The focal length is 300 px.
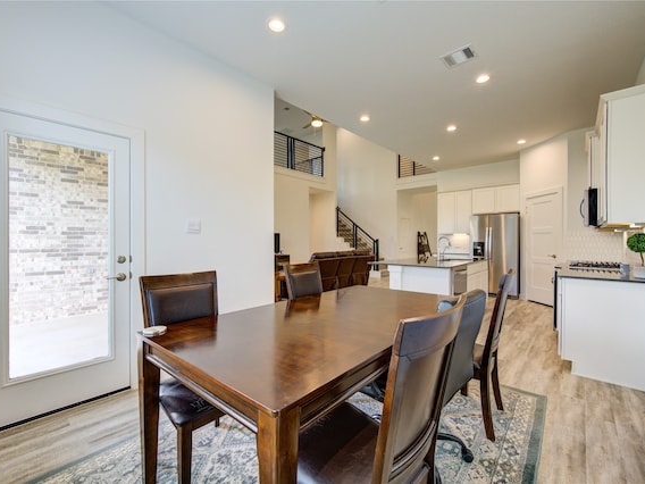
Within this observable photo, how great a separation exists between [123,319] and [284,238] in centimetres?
505

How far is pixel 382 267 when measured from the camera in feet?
31.2

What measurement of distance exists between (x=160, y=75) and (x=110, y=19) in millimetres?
458

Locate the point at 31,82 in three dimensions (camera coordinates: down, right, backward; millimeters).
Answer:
(-1049, -1919, -1961)

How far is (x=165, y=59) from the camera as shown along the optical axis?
8.52 ft

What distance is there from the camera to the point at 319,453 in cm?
102

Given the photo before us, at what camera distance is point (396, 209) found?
9752 millimetres

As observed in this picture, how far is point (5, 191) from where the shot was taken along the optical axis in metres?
1.87

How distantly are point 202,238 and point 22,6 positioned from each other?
1929 mm

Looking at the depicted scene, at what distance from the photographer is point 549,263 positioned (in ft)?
18.0

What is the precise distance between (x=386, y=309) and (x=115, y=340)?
2.08 m

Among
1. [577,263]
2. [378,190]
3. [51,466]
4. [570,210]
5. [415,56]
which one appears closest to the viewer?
[51,466]

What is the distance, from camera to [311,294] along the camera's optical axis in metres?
2.44

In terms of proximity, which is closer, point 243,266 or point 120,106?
point 120,106

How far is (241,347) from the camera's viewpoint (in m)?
1.23

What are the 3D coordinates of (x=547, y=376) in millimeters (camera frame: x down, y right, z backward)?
(1188, 1984, -2715)

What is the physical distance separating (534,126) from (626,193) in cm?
273

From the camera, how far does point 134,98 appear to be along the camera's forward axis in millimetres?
2424

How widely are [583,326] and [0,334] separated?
14.5ft

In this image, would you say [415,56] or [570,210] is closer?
[415,56]

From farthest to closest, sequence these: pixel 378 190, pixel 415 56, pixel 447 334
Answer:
pixel 378 190 → pixel 415 56 → pixel 447 334

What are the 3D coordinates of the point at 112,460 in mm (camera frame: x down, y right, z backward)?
(1188, -1140, -1626)

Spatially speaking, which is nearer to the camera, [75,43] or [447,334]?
[447,334]
